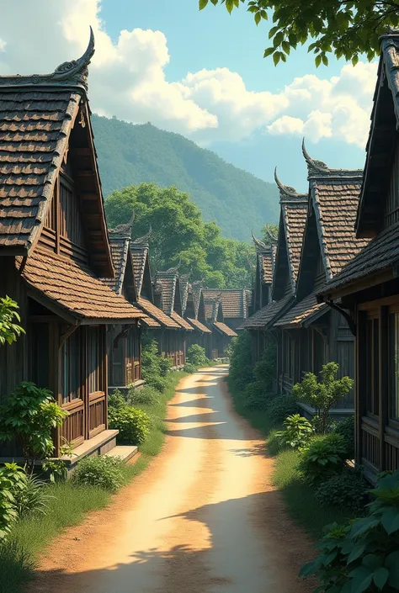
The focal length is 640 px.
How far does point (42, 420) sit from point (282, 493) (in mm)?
4648

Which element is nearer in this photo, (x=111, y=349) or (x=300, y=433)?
(x=300, y=433)

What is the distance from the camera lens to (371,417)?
33.8 feet

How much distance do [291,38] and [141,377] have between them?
899 inches

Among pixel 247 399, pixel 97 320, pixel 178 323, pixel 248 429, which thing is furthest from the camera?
pixel 178 323

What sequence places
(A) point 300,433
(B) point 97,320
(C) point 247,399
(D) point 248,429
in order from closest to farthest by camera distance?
(B) point 97,320
(A) point 300,433
(D) point 248,429
(C) point 247,399

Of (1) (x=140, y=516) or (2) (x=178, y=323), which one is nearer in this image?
(1) (x=140, y=516)

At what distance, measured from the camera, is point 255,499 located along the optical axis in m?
11.4

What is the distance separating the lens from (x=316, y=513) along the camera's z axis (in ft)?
31.0

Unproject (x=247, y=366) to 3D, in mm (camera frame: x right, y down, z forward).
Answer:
(2614, 3840, 35000)

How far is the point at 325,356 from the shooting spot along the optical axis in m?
17.8

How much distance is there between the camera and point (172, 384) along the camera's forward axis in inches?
1316

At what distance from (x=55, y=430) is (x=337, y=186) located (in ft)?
39.3

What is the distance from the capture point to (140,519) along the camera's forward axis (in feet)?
32.6

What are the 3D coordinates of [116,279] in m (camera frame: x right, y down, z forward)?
(-2.98, -0.60, 22.88)

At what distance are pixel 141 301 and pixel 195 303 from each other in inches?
1008

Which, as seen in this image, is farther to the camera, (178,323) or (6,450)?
(178,323)

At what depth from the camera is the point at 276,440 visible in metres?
16.1

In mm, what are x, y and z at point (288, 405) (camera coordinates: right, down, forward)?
(2695, 3321, 19328)

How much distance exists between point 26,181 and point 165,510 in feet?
19.2

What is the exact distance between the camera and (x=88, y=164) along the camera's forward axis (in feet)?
44.8

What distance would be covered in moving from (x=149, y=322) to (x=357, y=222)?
17.9 meters

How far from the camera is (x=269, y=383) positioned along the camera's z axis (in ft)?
85.9
